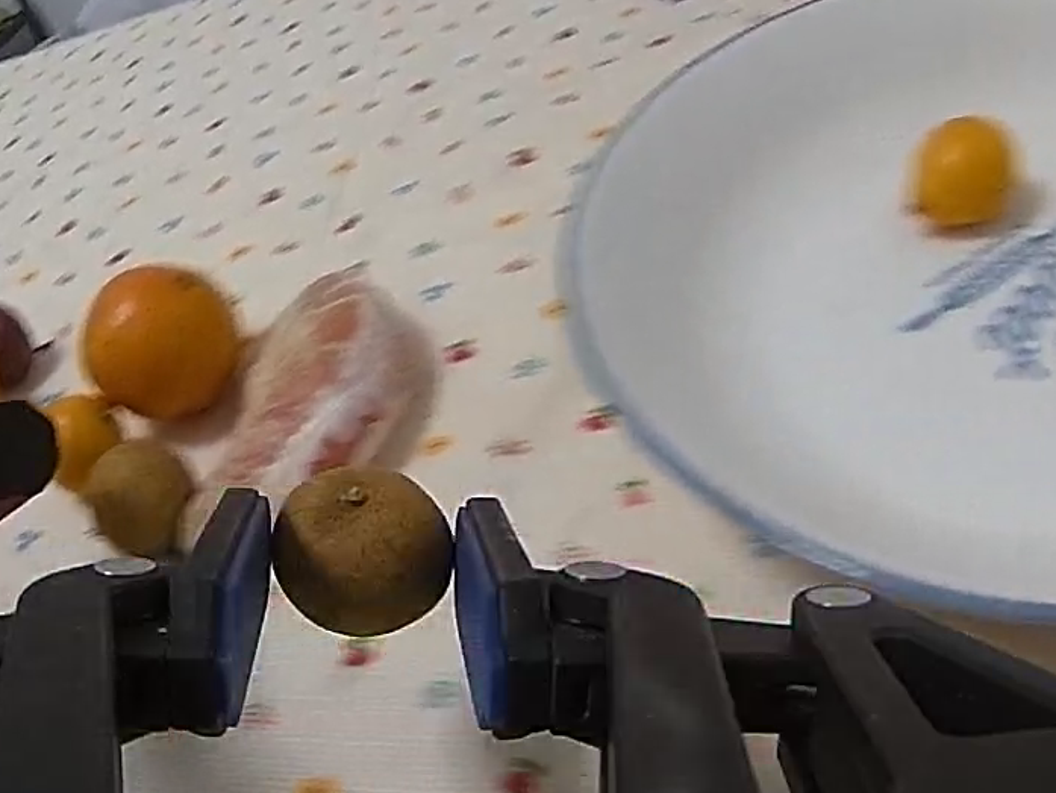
With a gradient filter shading the lower part of the frame, which of the peeled pomelo segment or the yellow fruit at (964, 169) receives heavier shading?
the peeled pomelo segment
In a frame centered on the yellow fruit at (964, 169) with image x pointing right, is the x coordinate of the peeled pomelo segment positive or negative?
negative
Moving the larger orange at (156, 346) away from the photo's centre by pushing: which side is the pusher on, left or right?
right
To get the larger orange at (156, 346) out of the picture by the longest sideways route, do I slide it right or left?
right
If this shot were displayed unmirrored, unlike a selfie preview, is the peeled pomelo segment on the right or left of the yellow fruit at (964, 169)?
left
